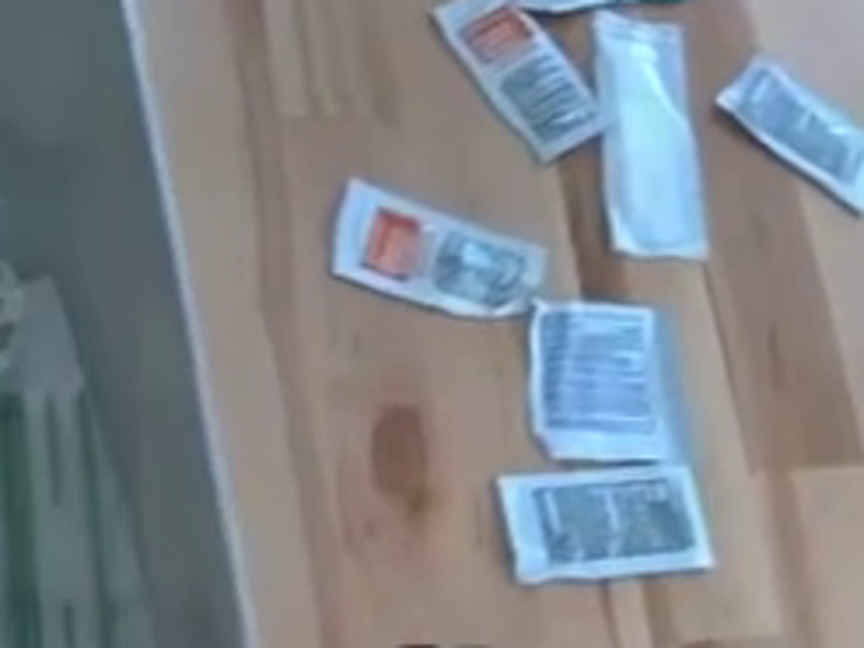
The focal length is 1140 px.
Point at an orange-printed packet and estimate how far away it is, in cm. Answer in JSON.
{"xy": [428, 260], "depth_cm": 33.2}
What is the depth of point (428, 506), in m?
0.311
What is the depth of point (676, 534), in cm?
32.8
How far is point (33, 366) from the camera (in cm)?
28.7
